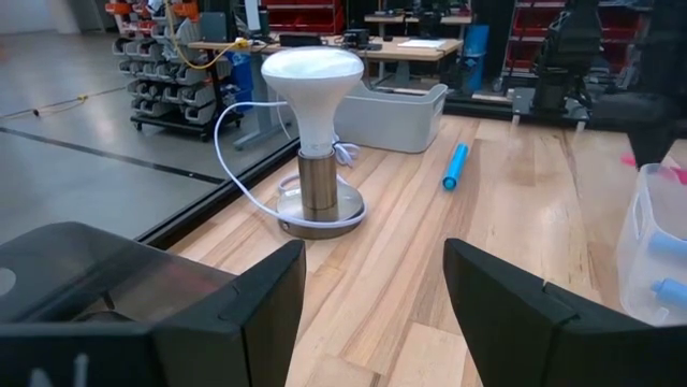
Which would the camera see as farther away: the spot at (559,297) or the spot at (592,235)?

The spot at (592,235).

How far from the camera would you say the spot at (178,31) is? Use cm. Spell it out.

Two hundred sixty-three centimetres.

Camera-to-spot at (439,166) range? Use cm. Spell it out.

Fifty-one centimetres.

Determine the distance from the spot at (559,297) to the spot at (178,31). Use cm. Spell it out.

Three hundred fifteen centimetres.

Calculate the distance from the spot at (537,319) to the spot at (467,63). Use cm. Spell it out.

Three hundred seventy-two centimetres.

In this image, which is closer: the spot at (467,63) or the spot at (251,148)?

The spot at (251,148).

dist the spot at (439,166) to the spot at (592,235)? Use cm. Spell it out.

Twenty-one centimetres.

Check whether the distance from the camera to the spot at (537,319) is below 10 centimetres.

Yes.

